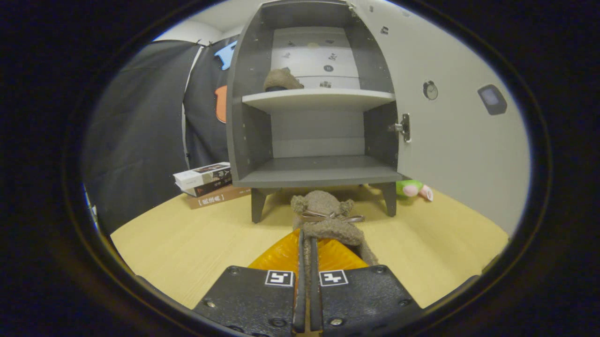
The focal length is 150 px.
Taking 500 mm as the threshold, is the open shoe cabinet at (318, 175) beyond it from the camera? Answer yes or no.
no
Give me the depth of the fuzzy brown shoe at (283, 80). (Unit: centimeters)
about 29.0 cm
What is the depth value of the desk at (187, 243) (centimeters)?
about 22.4 cm
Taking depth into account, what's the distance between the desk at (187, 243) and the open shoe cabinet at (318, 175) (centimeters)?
about 33.3 cm
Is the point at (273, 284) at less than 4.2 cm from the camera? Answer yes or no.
no
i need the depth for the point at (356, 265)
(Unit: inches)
about 3.1 in
